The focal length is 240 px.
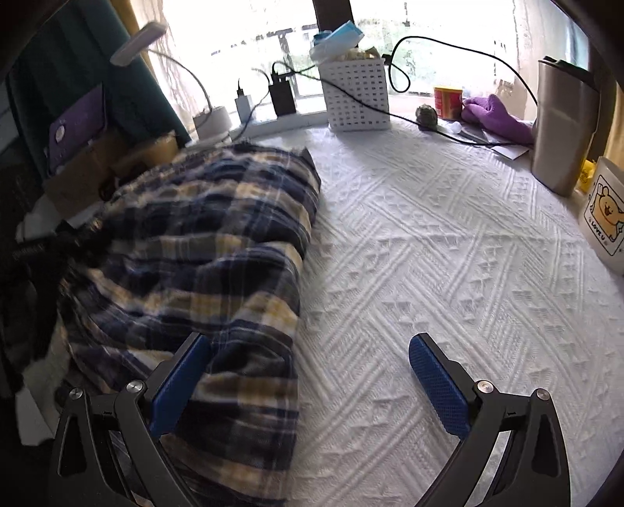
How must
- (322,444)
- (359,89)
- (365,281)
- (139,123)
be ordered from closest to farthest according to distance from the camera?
(322,444)
(365,281)
(359,89)
(139,123)

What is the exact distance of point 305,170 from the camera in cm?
17.8

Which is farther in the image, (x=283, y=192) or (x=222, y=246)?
(x=283, y=192)

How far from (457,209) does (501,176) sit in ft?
0.335

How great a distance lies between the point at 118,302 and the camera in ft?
0.422

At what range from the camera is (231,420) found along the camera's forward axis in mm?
83

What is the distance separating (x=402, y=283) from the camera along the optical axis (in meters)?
0.141

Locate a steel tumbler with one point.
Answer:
(562,124)

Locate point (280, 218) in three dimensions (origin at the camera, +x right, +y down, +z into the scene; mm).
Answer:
(-16, -28, 138)

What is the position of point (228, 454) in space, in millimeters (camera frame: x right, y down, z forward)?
(-34, 80, 75)

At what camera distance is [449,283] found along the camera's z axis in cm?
13.3

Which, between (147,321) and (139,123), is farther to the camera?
(139,123)

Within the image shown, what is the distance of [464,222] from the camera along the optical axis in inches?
6.32

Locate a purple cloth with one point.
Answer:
(496, 112)

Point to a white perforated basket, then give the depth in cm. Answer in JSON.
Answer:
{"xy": [359, 93], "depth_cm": 26.9}

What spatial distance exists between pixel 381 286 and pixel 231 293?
0.088 m

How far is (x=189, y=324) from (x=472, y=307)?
6.33 inches

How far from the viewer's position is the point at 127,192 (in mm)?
171

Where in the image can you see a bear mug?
(604, 211)

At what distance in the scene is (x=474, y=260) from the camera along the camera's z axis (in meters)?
0.137

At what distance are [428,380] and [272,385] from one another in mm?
67

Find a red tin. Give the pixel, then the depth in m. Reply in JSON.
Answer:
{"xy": [447, 101], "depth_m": 0.287}
